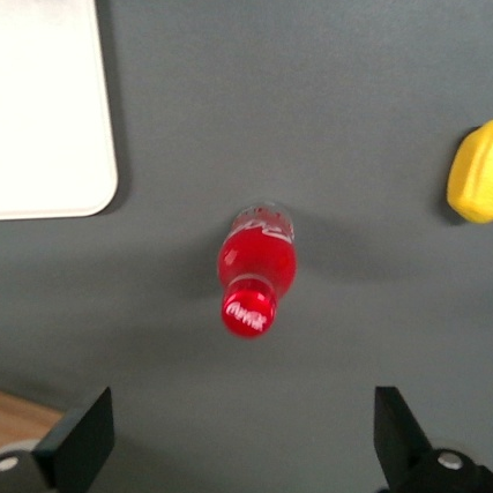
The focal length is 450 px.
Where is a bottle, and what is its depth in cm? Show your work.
Position in the image: (256, 260)
Edges: (219, 273), (296, 267)
Apparent size = sqrt((296 - 219)^2 + (273 - 267)^2) = 77 px
Real size: about 4.8 cm
Depth = focal length * real size / apparent size = 450 * 4.8 / 77 = 28.1 cm
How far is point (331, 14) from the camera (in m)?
0.349
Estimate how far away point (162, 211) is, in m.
0.390
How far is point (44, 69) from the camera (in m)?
0.360
